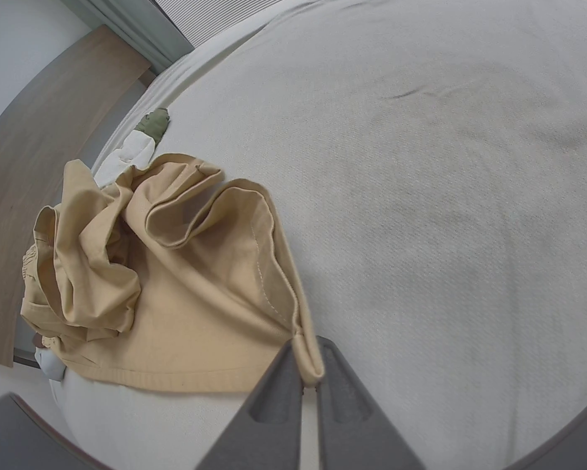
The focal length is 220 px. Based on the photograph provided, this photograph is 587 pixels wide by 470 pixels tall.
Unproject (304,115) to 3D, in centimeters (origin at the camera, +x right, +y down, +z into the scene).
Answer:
(0.9, -10.1, 16.8)

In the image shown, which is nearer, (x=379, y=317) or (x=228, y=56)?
(x=379, y=317)

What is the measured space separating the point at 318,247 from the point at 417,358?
0.241 ft

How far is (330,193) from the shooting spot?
128 millimetres

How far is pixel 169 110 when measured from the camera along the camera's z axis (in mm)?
391

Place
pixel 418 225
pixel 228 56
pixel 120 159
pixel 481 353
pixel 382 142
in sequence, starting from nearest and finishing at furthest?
pixel 481 353 → pixel 418 225 → pixel 382 142 → pixel 120 159 → pixel 228 56

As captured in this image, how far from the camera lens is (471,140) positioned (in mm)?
95

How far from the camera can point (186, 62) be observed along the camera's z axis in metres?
0.665

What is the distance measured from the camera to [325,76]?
181 mm

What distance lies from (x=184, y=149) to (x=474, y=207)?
11.95 inches

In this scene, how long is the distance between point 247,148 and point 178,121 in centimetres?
23.6

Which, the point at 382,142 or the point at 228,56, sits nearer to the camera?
the point at 382,142

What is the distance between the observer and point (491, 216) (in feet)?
0.259

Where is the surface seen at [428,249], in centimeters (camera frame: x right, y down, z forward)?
(6.3, 0.7, 9.1)

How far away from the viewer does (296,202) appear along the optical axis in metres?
0.137

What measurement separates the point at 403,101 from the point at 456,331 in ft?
0.488

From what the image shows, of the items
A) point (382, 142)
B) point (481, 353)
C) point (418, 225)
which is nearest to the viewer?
point (481, 353)

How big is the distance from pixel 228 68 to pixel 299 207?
380 millimetres

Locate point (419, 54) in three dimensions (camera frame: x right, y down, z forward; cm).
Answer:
(11.3, -16.3, 13.8)

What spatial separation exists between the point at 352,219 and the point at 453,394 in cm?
9.7

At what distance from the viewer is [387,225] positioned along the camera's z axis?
105mm

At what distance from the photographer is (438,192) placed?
97 millimetres

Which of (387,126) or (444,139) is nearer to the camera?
(444,139)
